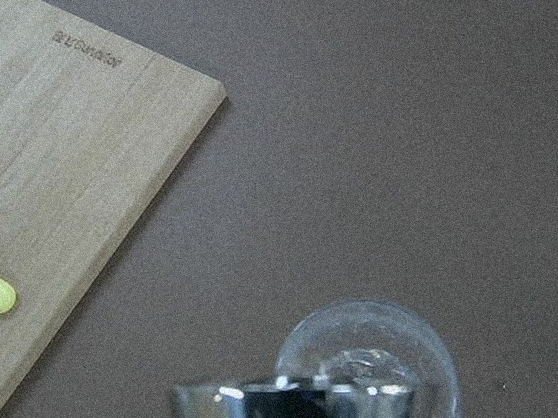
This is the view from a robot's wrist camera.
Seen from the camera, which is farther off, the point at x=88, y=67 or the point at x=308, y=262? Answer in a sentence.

The point at x=88, y=67 is more distant.

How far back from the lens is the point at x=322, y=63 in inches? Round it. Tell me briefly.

Around 21 inches.

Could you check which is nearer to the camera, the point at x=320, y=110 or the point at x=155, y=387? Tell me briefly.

the point at x=155, y=387

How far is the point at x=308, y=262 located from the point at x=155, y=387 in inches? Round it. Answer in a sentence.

They're about 5 inches apart.

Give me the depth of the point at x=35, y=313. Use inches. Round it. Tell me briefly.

Roughly 18 inches.

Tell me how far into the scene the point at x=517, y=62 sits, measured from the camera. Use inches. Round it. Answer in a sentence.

It's 20 inches away.

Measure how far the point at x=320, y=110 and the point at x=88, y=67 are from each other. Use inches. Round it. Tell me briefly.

Around 7 inches, point to point.

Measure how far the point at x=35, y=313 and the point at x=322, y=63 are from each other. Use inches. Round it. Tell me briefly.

approx 11 inches

